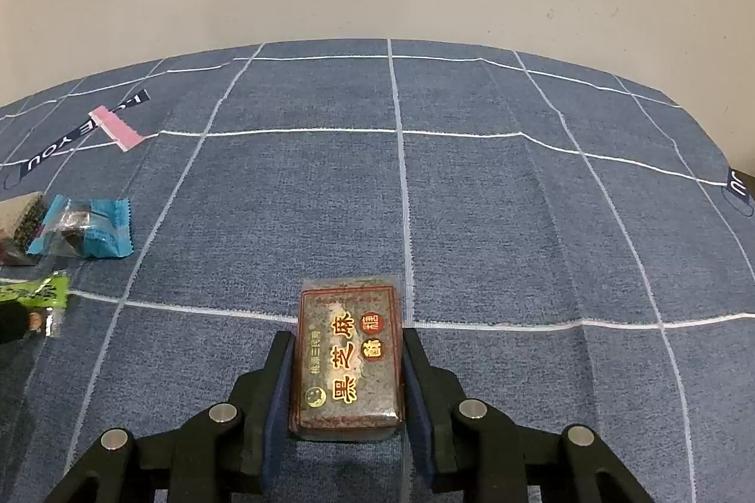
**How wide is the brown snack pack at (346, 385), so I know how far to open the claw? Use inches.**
1.2 in

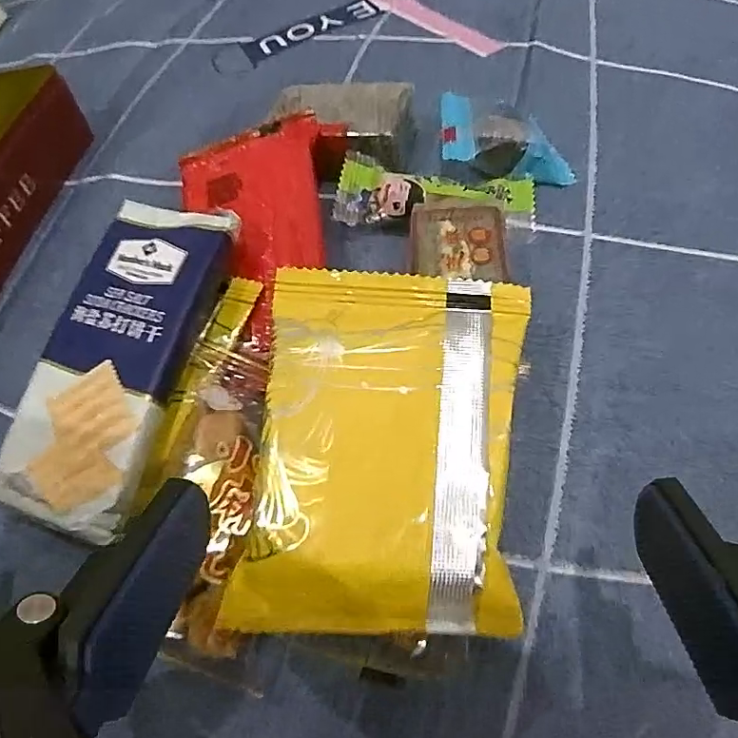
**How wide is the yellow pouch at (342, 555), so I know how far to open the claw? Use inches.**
2.4 in

